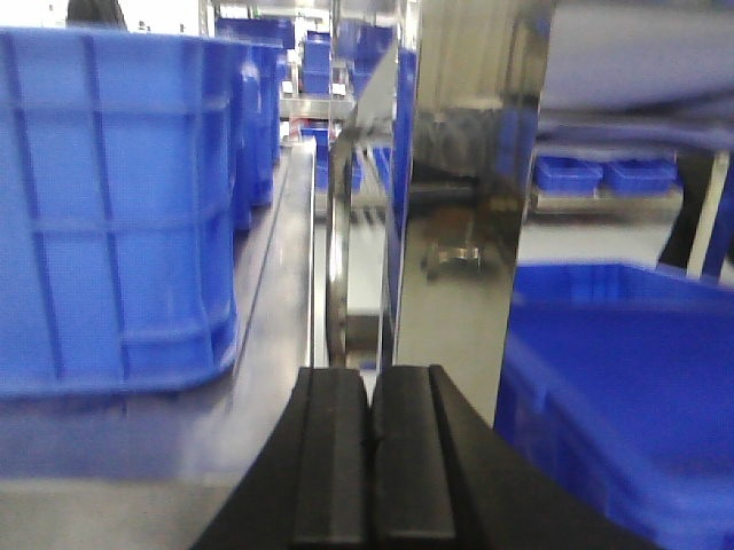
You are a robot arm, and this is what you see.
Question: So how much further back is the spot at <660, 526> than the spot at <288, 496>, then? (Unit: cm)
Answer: 16.2 centimeters

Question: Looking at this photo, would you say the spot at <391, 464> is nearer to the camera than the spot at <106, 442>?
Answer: yes

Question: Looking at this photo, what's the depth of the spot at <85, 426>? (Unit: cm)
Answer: 24.5 centimeters

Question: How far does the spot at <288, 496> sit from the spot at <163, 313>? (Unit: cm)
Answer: 19.1 centimeters

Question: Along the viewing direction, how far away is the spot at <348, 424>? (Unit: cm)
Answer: 9.5 centimeters

